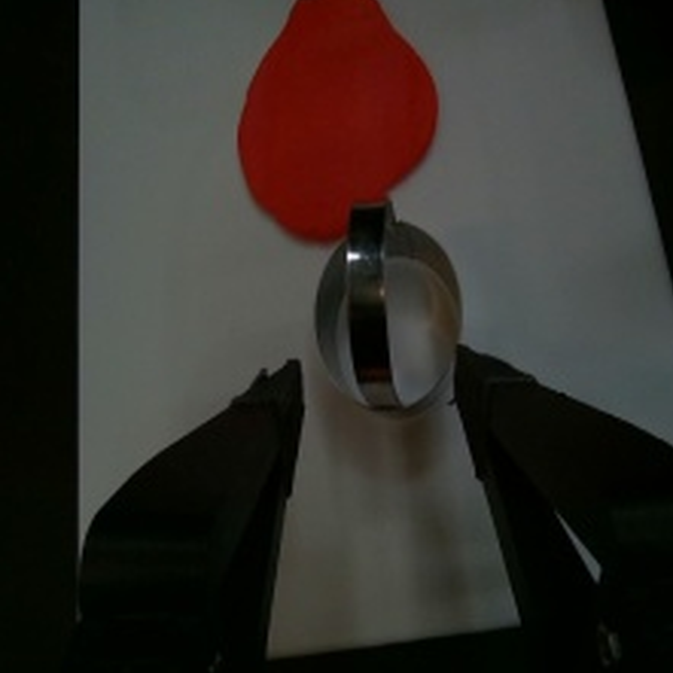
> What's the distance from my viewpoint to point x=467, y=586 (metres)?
Roughly 0.193m.
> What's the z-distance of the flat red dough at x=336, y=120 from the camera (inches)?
Looks like 9.1in.
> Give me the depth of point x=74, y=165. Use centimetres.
Around 28.0cm.
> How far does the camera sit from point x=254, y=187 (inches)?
Roughly 9.4in.
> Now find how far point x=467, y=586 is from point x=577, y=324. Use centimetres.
I get 9.3cm.
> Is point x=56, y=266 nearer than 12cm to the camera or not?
no
